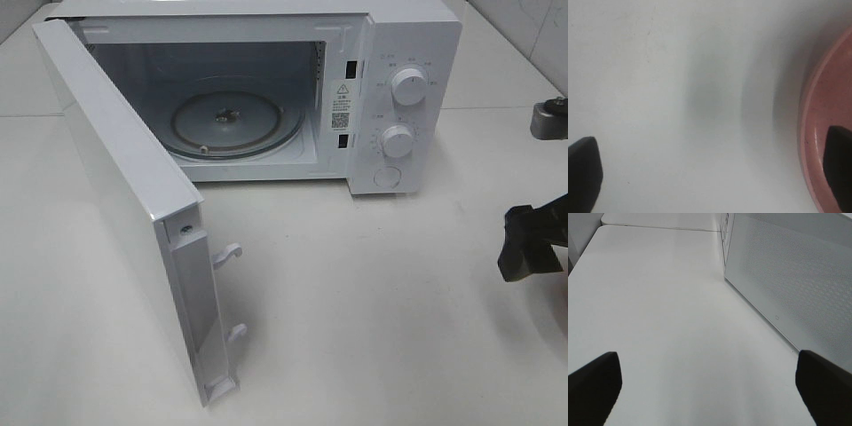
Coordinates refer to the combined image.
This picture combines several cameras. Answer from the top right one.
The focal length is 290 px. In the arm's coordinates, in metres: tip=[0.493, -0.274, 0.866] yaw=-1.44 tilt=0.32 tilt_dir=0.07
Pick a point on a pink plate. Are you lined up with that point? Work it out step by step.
Pink plate: pixel (844, 93)
Spot straight below the gripper: (699, 109)
Gap right in the picture ≈ 0.112 m
Gap up in the picture ≈ 0.015 m
Picture right, in the arm's axes = (cos(yaw), sin(yaw)) = (cos(-1.44), sin(-1.44)) = (0.130, -0.991)
Picture up, in the arm's axes = (-sin(yaw), cos(yaw)) = (0.991, 0.130)
Move = gap right * picture right + gap up * picture up = 0.112 * (0.130, -0.991) + 0.015 * (0.991, 0.130) = (0.029, -0.109) m
Goal = tip + move = (0.493, -0.274) + (0.029, -0.109) = (0.522, -0.383) m
Distance to move = sqrt(0.029^2 + (-0.109)^2) = 0.113 m
Lined up (within 0.02 m)? 0.113 >= 0.02, so no
